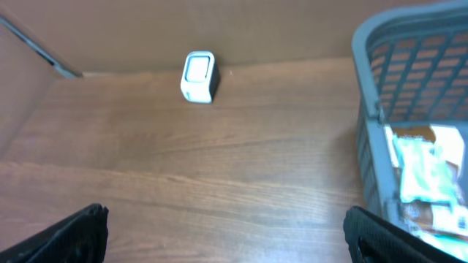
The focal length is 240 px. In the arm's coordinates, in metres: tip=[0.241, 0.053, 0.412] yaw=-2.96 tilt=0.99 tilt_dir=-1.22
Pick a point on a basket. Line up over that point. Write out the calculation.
Basket: at (369, 109)
Where the gripper would land: (287, 260)
Offset right in the image ≈ 0.124 m
Offset up in the image ≈ 0.143 m
Image right, in the arm's axes = (cos(yaw), sin(yaw)) = (cos(-2.96), sin(-2.96)) = (-0.984, -0.181)
Image up, in the arm's axes = (-sin(yaw), cos(yaw)) = (0.181, -0.984)
Move = offset right * image right + offset up * image up = 0.124 * (-0.984, -0.181) + 0.143 * (0.181, -0.984) = (-0.096, -0.163) m
Target = tip + move = (0.241, 0.053) + (-0.096, -0.163) = (0.145, -0.110) m
Distance to move = sqrt((-0.096)^2 + (-0.163)^2) = 0.189 m
Lined up already (within 0.02 m)? 0.189 >= 0.02, so no
